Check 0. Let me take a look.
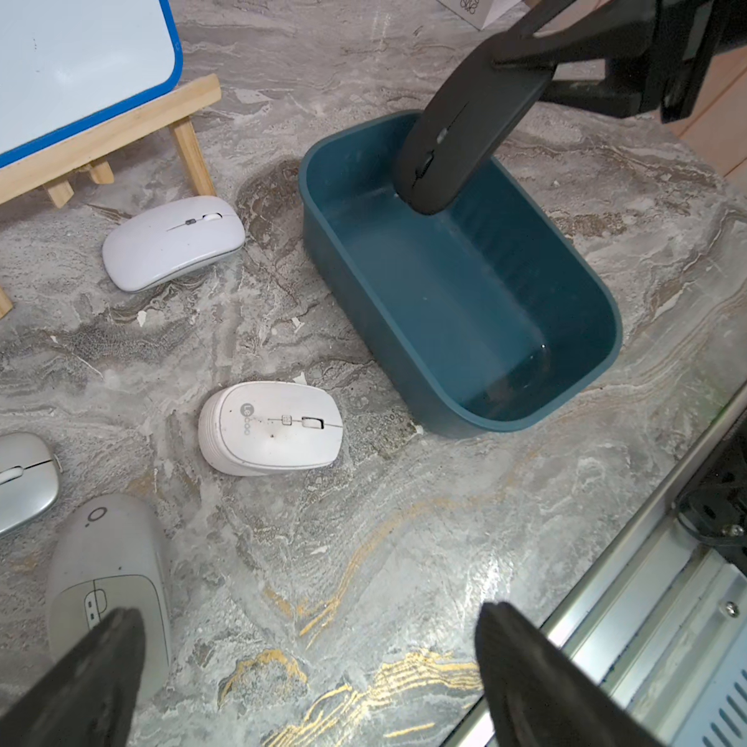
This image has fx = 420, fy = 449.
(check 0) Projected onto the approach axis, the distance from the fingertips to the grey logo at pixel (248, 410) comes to 17 centimetres.
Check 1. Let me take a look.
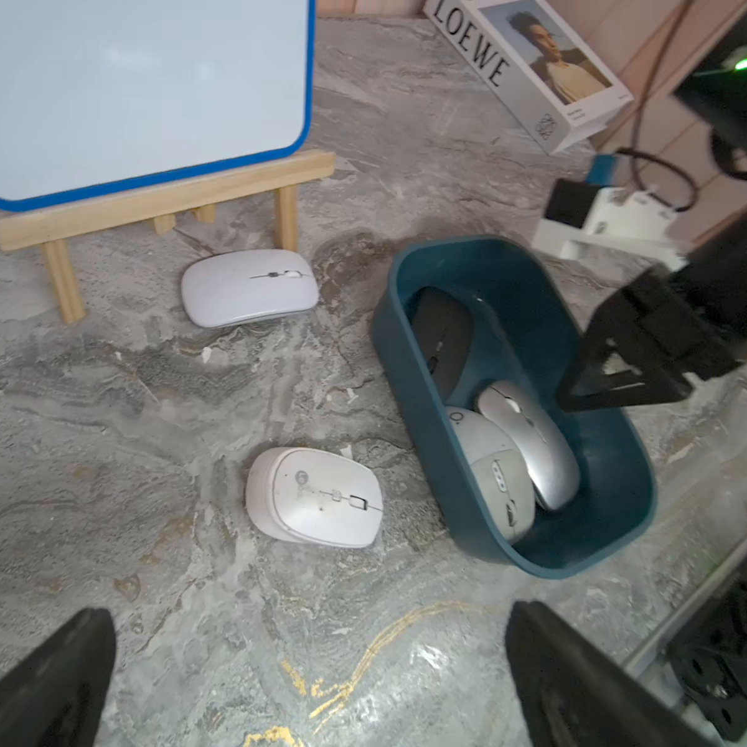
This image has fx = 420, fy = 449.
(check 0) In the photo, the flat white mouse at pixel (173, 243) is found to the left of the gripper.
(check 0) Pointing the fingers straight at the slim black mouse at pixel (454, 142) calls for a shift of 9 centimetres to the right and 9 centimetres up.
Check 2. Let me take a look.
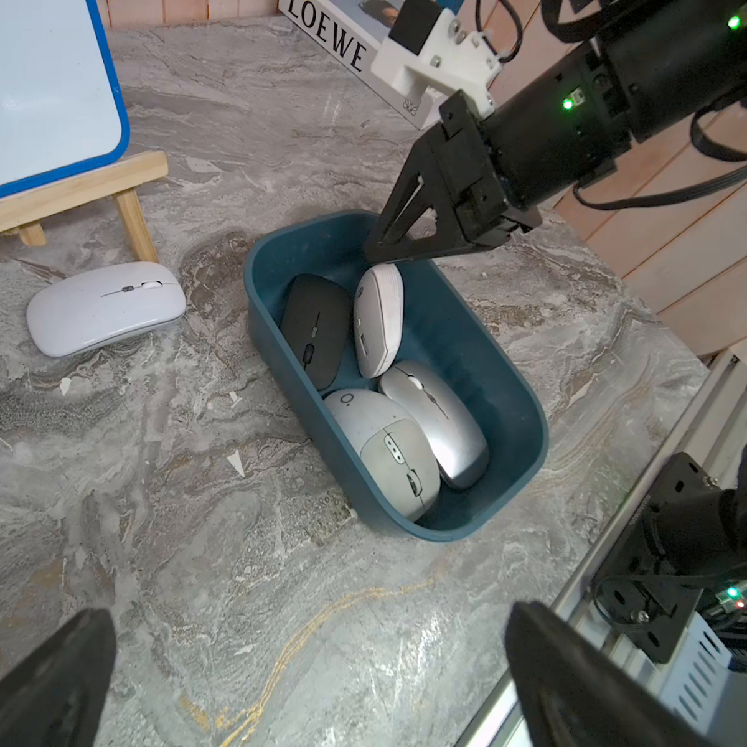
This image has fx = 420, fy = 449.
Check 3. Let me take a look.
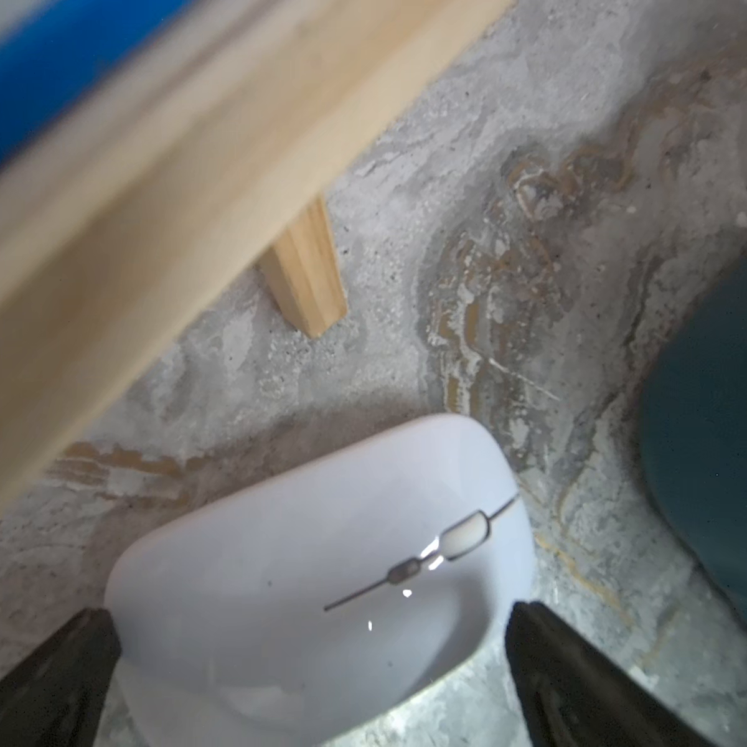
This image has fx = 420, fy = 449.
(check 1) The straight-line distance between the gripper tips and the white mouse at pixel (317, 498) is 18 centimetres.
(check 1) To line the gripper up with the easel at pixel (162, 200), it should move 9 centimetres to the left and 6 centimetres up.
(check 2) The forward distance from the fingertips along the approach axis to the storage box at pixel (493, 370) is 25 centimetres.
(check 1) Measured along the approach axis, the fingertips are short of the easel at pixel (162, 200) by 21 centimetres.
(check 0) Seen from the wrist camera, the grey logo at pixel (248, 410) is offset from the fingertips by 4 centimetres to the left.
